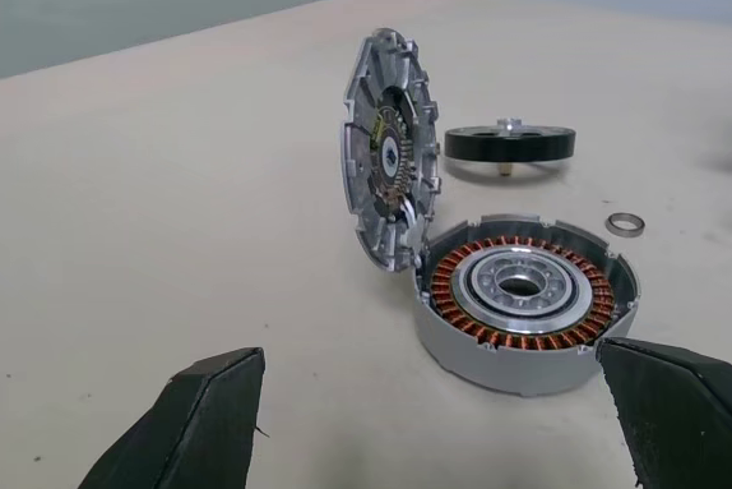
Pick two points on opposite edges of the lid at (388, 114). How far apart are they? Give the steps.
True span: about 8.1 cm
Edge pixels: (385, 28), (394, 271)
Span in pixels = sqrt((394 - 385)^2 + (271 - 28)^2) = 243 px
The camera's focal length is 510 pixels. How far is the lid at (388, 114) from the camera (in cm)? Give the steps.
Depth = focal length * true span / span in pixels = 510 * 8.1 / 243 = 17.0 cm
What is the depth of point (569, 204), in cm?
26.9
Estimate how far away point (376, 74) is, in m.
0.17
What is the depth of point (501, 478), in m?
0.16
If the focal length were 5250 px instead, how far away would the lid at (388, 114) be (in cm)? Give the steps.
Depth = focal length * true span / span in pixels = 5250 * 8.1 / 243 = 175.0 cm
